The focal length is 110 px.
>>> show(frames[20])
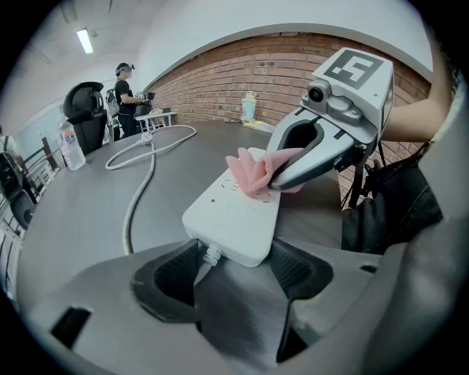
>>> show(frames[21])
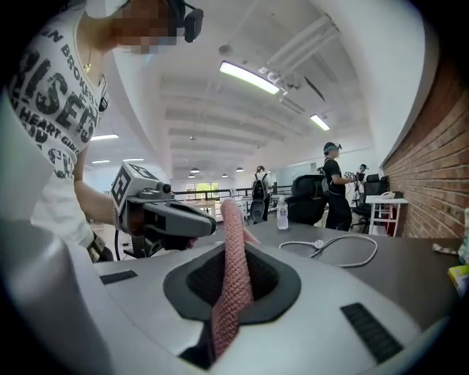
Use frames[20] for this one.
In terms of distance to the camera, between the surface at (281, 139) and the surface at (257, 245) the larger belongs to the surface at (281, 139).
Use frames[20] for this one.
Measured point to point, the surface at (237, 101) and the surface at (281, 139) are 0.954 m apart.
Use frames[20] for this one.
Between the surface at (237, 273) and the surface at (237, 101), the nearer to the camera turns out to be the surface at (237, 273).
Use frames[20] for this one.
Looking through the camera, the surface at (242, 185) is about 0.129 m away.
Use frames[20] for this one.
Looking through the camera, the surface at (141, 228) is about 0.105 m away.
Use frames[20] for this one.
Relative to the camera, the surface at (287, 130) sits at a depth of 0.127 m.
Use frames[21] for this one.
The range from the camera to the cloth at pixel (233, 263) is 0.073 m.
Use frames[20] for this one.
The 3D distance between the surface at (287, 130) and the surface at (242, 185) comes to 0.093 m.
